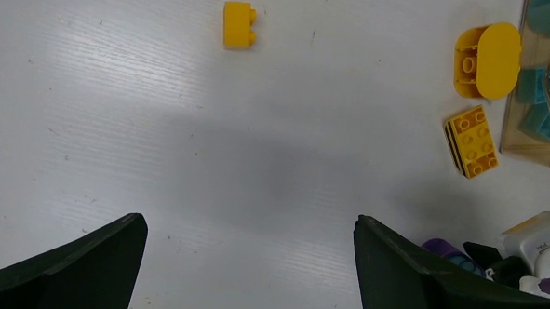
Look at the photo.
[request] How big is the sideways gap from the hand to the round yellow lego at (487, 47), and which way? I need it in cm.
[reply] right 19.6 cm
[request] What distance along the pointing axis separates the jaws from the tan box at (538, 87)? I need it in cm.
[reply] 19.5 cm
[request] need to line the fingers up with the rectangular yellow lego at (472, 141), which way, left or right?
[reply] right
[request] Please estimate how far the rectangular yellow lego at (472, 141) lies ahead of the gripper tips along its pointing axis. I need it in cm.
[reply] 16.1 cm
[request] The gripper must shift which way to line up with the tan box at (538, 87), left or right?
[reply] right
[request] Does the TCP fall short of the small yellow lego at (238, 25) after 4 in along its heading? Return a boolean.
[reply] true
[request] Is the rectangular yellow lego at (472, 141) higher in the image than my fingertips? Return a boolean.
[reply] true
